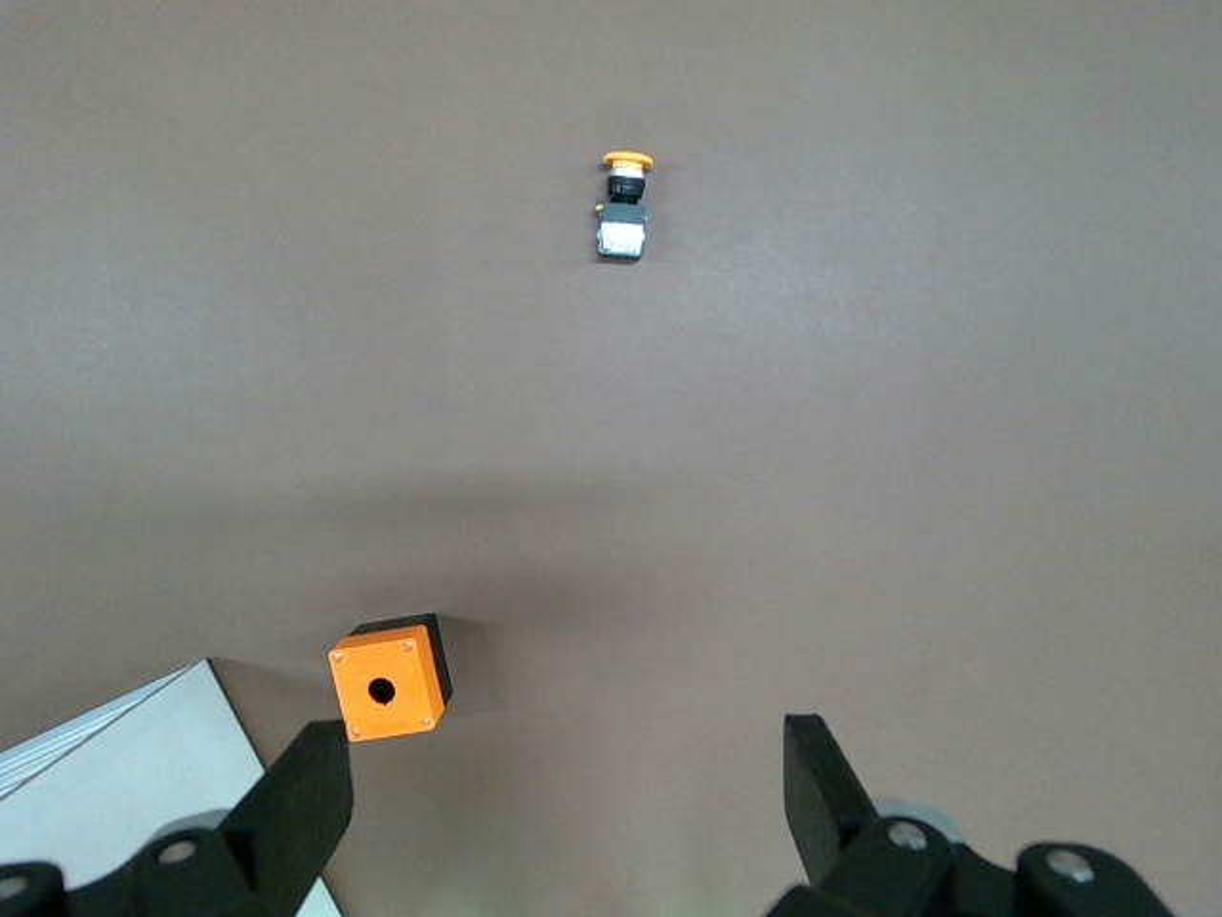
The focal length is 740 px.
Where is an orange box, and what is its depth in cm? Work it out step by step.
Pixel: (390, 679)
Endpoints: (379, 625), (400, 735)
Size in the image = √((400 - 379)² + (735 - 625)²) = 112 px
Actual size ≈ 9.0 cm
Depth = focal length × actual size / size in the image = 740 × 9.0 / 112 = 59.5 cm
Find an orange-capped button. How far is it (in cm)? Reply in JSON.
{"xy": [623, 209], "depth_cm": 56.5}
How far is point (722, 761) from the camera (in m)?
0.65
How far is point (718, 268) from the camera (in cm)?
59.7
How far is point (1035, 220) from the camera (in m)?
0.58
